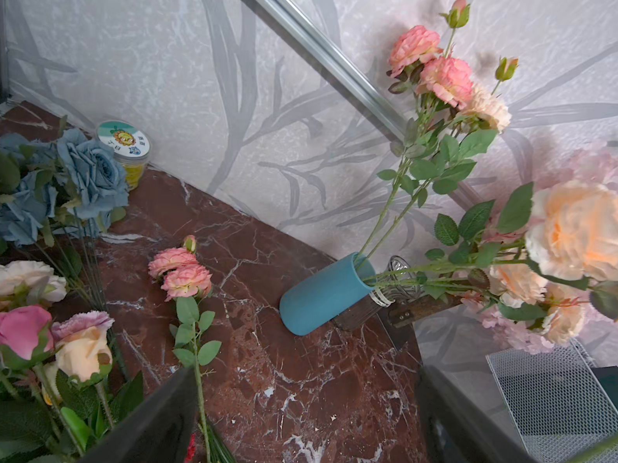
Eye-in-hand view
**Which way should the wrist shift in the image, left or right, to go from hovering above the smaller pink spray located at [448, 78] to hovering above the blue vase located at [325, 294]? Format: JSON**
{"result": "left"}

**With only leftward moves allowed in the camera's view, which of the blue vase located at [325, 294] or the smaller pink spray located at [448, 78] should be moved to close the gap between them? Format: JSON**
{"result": "the smaller pink spray"}

